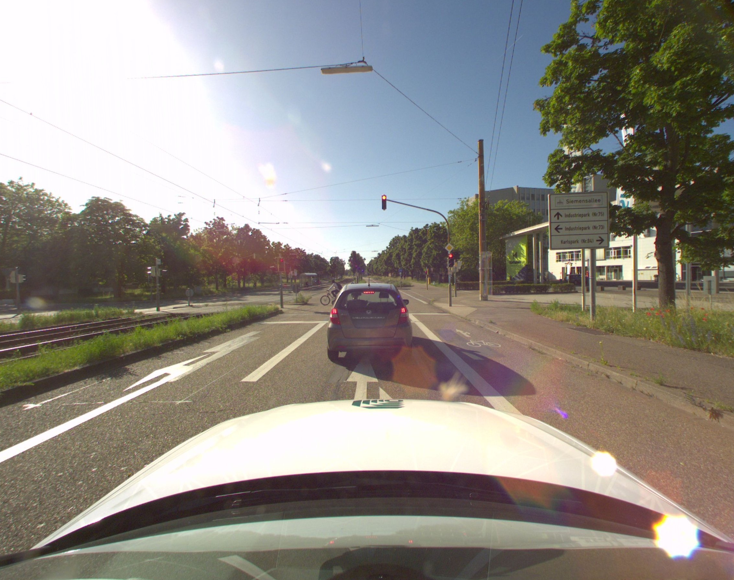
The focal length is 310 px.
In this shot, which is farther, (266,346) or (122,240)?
(122,240)

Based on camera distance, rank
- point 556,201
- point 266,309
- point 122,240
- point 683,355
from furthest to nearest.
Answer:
point 122,240 > point 266,309 > point 556,201 > point 683,355

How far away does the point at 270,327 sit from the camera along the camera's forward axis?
10.9 meters

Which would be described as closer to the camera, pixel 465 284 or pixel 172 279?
pixel 465 284

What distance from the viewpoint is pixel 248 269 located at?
66915 mm

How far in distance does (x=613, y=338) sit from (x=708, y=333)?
5.31 ft

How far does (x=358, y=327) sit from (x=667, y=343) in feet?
22.1

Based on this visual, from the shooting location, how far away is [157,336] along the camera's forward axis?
25.6ft

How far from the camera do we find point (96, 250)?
3658 centimetres

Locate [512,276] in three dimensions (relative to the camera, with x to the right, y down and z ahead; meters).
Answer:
(23.77, -2.10, 50.51)

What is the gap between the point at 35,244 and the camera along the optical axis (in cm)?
4342

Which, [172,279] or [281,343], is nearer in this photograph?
[281,343]

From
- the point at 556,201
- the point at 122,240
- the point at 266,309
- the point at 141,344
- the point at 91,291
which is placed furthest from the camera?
the point at 91,291

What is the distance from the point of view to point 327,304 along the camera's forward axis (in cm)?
2120

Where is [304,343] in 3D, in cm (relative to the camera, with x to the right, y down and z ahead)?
(-156, 132, 794)

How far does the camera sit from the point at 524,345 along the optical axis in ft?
24.6

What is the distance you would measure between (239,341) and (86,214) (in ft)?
145

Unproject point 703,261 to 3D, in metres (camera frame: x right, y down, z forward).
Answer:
(11.88, -1.00, 10.76)

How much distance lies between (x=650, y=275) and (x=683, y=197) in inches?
2446

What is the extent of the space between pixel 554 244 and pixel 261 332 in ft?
32.0

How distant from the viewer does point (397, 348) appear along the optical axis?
5908mm

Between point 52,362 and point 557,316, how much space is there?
45.0ft

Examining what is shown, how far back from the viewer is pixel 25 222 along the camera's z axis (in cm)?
4186
